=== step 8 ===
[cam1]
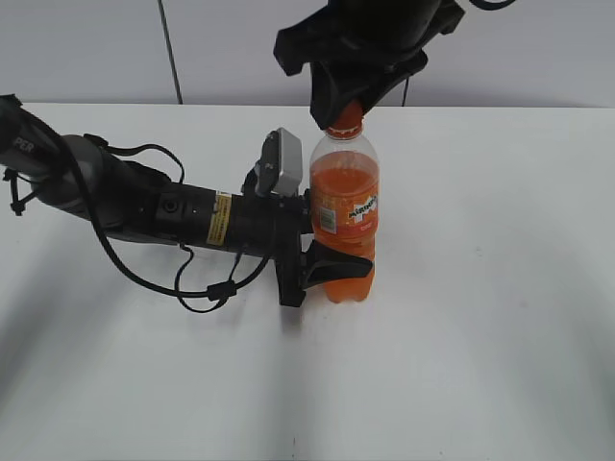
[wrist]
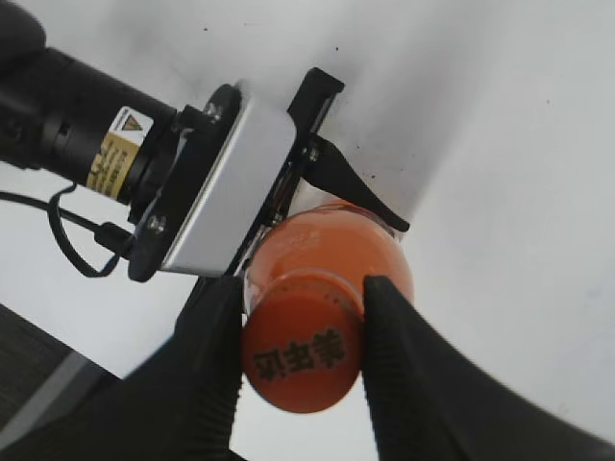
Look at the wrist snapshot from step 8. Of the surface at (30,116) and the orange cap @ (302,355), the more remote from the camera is the surface at (30,116).
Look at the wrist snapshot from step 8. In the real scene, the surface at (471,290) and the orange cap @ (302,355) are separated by twenty-seven centimetres, point to point.
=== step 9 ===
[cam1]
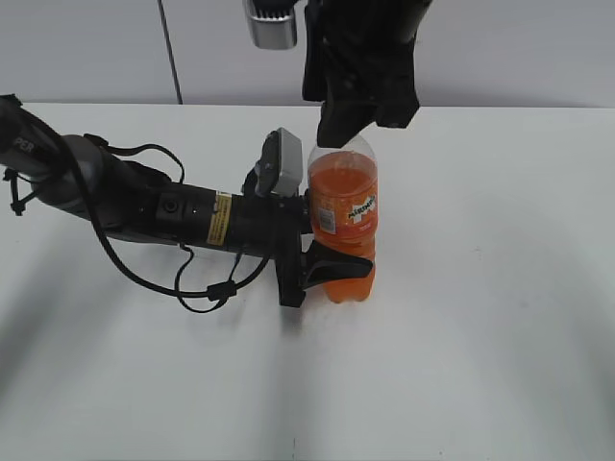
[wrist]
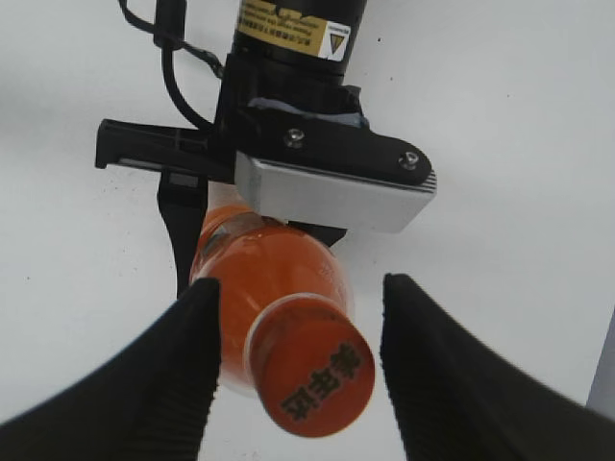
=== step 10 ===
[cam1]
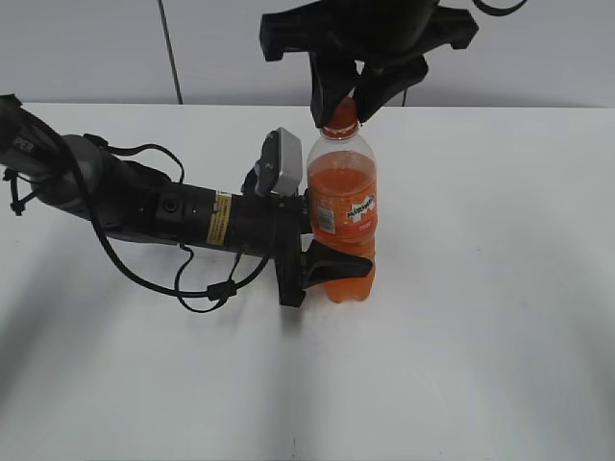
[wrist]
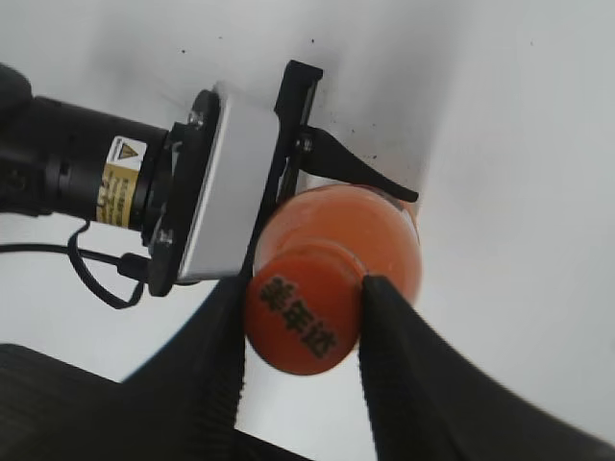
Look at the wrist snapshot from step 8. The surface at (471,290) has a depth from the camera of thirty-four centimetres.
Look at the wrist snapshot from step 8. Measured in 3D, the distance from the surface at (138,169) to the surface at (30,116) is five centimetres.
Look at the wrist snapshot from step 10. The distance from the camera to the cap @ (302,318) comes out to eleven centimetres.
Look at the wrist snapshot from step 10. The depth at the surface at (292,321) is eleven centimetres.
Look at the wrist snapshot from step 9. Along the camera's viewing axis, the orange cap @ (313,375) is eleven centimetres out.
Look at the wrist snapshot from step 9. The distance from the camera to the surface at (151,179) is thirty-two centimetres.
